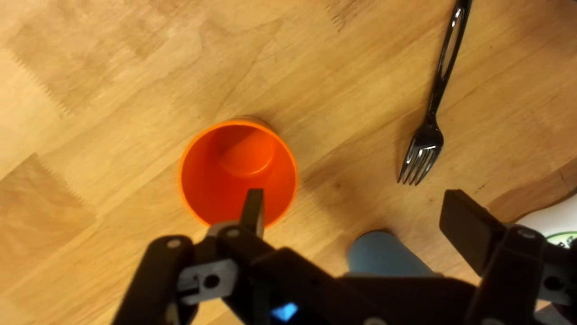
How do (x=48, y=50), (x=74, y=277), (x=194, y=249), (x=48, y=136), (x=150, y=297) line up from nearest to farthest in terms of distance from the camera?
(x=150, y=297) < (x=194, y=249) < (x=48, y=50) < (x=48, y=136) < (x=74, y=277)

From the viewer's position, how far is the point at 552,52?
28.7cm

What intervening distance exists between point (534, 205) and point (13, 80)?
1.583 ft

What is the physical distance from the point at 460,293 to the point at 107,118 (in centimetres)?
28.3

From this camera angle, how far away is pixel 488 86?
29.2 centimetres

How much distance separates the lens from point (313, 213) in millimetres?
319

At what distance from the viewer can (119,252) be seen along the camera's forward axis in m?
0.316

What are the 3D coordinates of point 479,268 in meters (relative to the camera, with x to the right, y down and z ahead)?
(0.075, 0.041, 0.131)

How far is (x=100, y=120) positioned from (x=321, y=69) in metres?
0.190

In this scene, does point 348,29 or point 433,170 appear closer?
point 348,29

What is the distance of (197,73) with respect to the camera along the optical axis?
0.271m

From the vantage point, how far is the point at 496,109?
0.981 feet

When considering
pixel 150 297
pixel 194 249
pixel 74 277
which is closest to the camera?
pixel 150 297

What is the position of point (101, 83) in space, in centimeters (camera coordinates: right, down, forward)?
(-15.2, -6.5, 26.8)

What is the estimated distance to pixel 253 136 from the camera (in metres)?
0.290

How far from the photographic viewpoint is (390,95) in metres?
0.289

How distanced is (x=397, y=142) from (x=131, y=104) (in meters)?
0.233

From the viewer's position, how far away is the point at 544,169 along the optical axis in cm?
32.1

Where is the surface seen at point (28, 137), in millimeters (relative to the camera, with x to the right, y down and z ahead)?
(-218, -22, 276)

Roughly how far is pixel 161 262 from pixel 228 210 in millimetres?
146

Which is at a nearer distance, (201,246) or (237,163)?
(201,246)

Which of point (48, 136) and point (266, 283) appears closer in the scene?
point (266, 283)

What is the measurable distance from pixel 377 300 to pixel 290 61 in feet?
0.736
